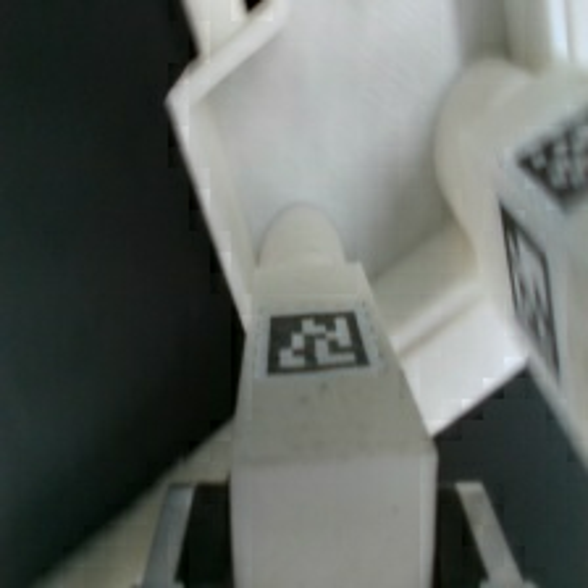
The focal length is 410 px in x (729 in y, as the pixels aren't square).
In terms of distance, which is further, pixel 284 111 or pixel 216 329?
pixel 216 329

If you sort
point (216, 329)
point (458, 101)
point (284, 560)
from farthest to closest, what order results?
point (216, 329) → point (458, 101) → point (284, 560)

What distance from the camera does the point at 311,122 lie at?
14.1 cm

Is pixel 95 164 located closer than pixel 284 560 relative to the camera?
No

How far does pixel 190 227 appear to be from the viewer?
15.0cm

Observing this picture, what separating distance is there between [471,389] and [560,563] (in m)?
0.111

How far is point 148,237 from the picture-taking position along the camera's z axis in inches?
5.91

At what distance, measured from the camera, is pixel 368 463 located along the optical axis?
0.213 ft

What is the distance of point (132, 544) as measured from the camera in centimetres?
16.6

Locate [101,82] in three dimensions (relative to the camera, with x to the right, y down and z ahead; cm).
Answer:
(-6.5, -3.8, 13.6)

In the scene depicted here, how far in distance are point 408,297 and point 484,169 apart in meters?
0.041

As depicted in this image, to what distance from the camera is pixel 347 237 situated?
15.2 centimetres

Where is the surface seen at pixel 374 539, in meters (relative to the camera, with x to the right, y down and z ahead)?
(0.012, 0.023, 0.067)

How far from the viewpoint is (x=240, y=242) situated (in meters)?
0.137

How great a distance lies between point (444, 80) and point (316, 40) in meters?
0.044

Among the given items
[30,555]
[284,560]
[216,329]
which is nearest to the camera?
[284,560]

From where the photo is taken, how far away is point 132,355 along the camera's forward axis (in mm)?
161

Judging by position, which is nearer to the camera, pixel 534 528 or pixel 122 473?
pixel 122 473

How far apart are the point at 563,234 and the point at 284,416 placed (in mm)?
55

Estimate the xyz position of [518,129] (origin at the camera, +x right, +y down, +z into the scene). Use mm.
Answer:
(55, -22, 104)

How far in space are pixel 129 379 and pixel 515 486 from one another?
16.9 centimetres

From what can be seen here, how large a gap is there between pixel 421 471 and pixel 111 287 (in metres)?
0.126

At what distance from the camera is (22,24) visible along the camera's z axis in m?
0.131
